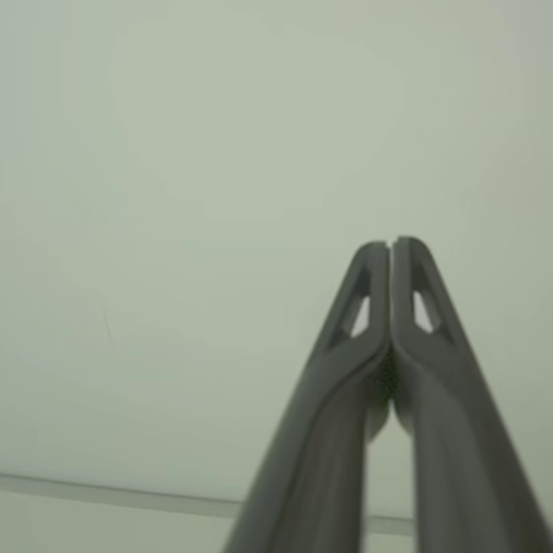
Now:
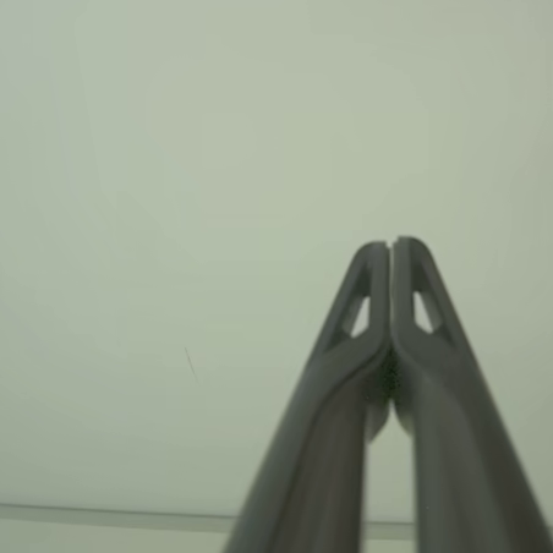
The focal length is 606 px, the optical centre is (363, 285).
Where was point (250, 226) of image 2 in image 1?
[187, 194]
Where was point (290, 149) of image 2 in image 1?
[238, 121]
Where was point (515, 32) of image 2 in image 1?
[475, 36]
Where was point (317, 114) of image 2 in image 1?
[270, 88]
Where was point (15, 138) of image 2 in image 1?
out of view
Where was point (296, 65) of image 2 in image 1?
[254, 35]
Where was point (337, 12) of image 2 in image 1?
out of view
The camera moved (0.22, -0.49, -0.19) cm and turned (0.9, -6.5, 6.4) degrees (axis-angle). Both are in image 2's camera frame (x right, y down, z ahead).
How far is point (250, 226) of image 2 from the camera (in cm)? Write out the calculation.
Match in image 1: (187, 194)
Lens distortion: small
With the camera's turn undone = (187, 194) rotated by (-0.9, 6.5, -6.4) degrees = (251, 222)
Disparity in y = 222 − 226 = -4 px, too small to triangulate
Estimated depth ≈ 78.3 cm
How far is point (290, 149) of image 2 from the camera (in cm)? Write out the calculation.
Match in image 1: (238, 121)
Lens distortion: small
With the camera's turn undone = (238, 121) rotated by (-0.9, 6.5, -6.4) degrees = (292, 145)
Disparity in y = 145 − 149 = -4 px, too small to triangulate
Estimated depth ≈ 72.9 cm
